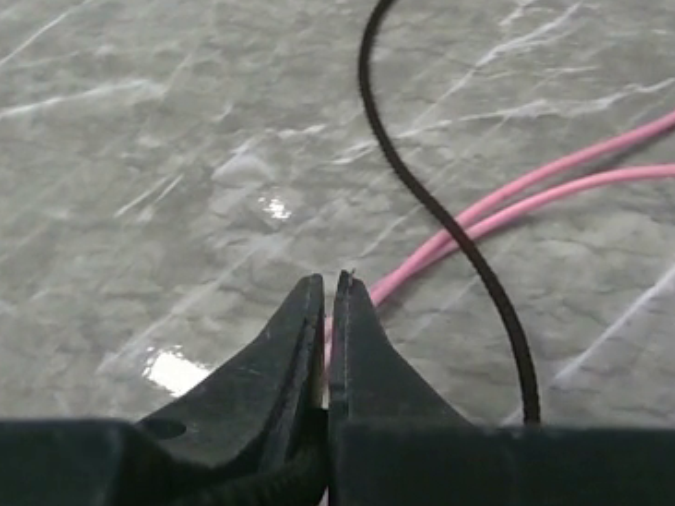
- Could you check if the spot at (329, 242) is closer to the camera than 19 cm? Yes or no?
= no
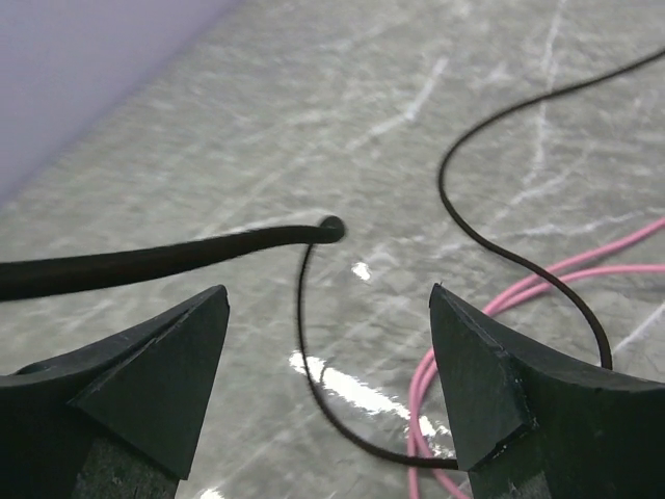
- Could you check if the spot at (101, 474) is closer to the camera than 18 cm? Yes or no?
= yes
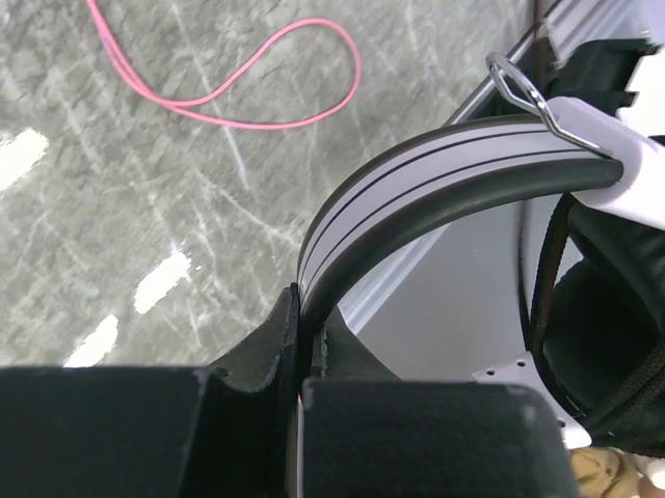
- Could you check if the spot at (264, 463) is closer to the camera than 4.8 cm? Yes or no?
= no
